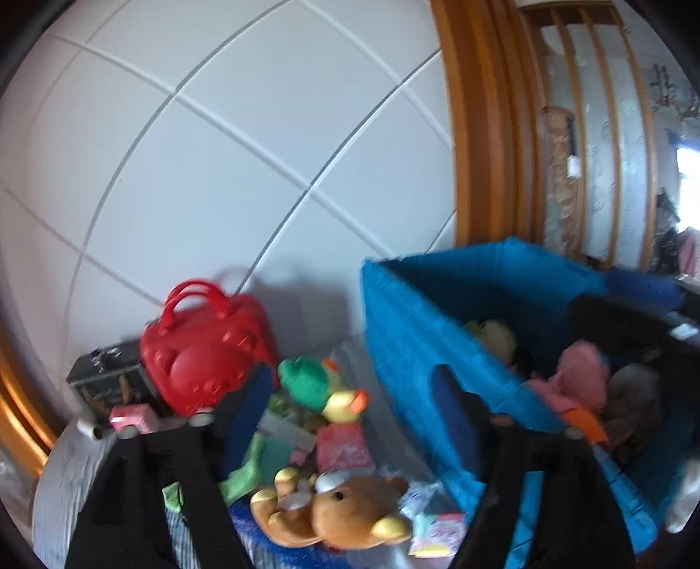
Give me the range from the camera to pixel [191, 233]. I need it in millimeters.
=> The camera is 529 millimeters from pixel [191, 233].
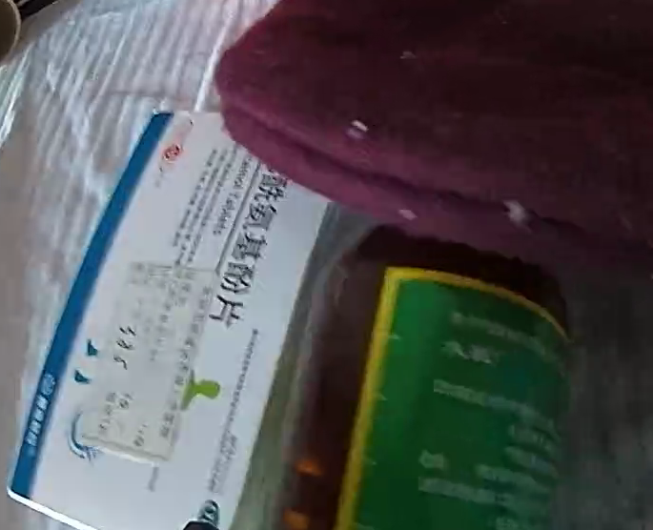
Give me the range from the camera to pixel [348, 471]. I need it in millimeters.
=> The camera is 86 millimeters from pixel [348, 471].
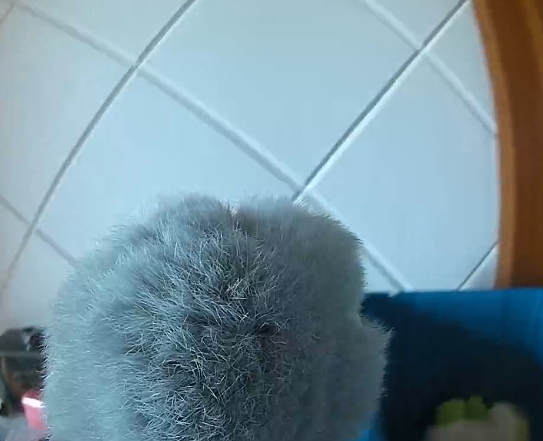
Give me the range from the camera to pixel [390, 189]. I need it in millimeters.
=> The camera is 720 millimeters from pixel [390, 189].
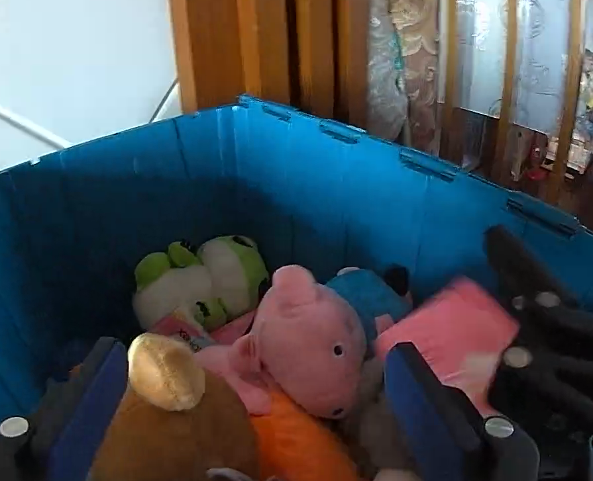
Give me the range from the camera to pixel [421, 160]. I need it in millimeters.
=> The camera is 350 millimeters from pixel [421, 160].
